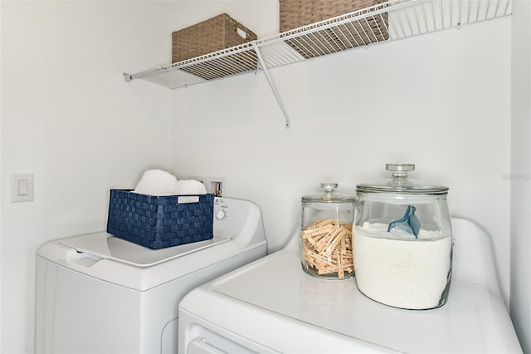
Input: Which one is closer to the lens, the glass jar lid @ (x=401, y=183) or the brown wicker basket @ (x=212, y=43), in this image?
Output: The glass jar lid, by the look of it.
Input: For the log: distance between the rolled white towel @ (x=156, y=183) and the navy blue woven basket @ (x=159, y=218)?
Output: Estimated: 22.5 centimeters.
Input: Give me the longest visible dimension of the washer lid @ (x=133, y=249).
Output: Maybe 53.8 centimeters.
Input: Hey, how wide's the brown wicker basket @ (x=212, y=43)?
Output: Around 31.5 centimeters, I'd say.
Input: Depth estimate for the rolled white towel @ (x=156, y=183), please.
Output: Estimated at 128.9 centimeters.
